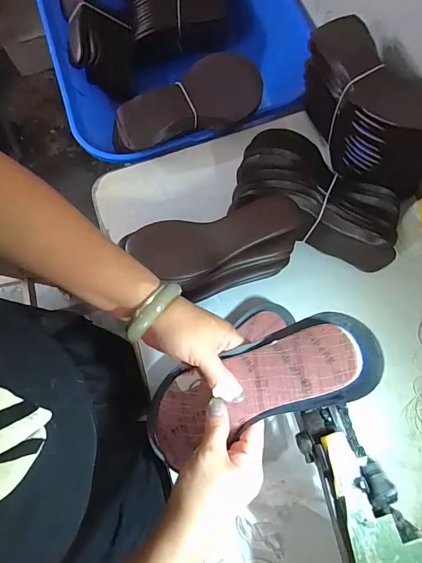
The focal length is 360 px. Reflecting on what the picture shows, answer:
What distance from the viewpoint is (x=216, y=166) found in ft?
2.14

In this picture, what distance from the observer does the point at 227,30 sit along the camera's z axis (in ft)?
2.82

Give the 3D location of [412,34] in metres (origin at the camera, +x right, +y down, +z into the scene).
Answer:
(0.300, -0.367, 0.537)

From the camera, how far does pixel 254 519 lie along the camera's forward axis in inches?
18.70

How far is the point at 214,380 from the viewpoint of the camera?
33.9cm

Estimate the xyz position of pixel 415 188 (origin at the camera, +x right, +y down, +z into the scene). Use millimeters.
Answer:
(322, -146, 569)

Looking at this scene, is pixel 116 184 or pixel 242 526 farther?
pixel 116 184

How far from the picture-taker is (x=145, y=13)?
83.5 centimetres

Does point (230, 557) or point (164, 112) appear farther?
point (164, 112)

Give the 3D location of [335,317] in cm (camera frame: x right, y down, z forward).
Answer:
(10.7, 3.1, 31.1)

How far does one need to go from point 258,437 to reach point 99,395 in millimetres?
207

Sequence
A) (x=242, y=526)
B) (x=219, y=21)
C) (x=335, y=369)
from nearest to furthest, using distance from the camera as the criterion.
(x=335, y=369) → (x=242, y=526) → (x=219, y=21)

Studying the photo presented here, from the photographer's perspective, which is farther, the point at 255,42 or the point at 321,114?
the point at 255,42

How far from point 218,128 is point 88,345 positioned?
0.45 metres

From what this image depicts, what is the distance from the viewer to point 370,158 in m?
0.55

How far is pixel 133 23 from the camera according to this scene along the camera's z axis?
0.86 metres

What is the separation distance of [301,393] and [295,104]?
55.2 centimetres

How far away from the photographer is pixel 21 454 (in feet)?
0.67

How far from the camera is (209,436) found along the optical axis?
32.1 centimetres

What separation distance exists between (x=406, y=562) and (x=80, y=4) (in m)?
1.09

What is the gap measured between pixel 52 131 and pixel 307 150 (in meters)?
1.50

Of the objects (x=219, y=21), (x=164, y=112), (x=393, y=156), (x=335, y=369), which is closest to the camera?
(x=335, y=369)

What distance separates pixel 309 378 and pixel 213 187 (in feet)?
1.37
